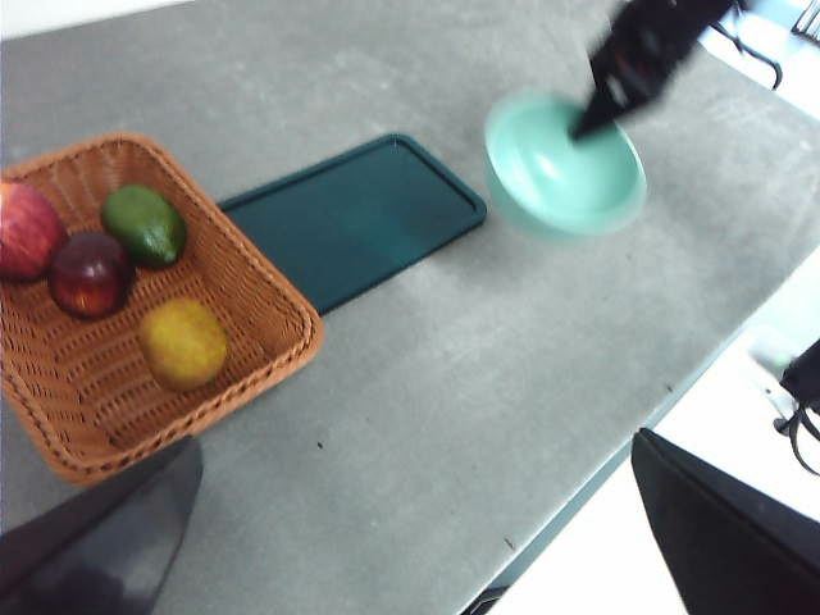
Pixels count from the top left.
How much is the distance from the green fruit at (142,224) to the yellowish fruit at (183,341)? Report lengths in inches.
About 4.7 in
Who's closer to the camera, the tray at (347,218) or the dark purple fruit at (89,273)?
The dark purple fruit
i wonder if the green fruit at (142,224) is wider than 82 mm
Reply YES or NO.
NO
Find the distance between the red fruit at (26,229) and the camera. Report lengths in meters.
About 0.438 m
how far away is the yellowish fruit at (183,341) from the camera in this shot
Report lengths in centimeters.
About 41.9 cm
